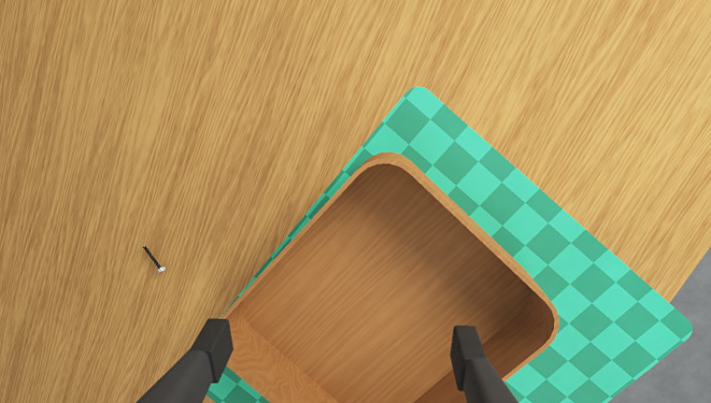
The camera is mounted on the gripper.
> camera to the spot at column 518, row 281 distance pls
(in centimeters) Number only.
29.2
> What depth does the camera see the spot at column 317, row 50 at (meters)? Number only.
0.279
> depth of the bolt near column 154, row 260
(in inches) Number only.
12.7
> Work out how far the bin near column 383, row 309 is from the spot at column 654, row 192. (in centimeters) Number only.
21.3
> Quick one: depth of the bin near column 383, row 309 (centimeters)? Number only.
31.0
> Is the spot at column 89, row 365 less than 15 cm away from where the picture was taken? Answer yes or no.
No.
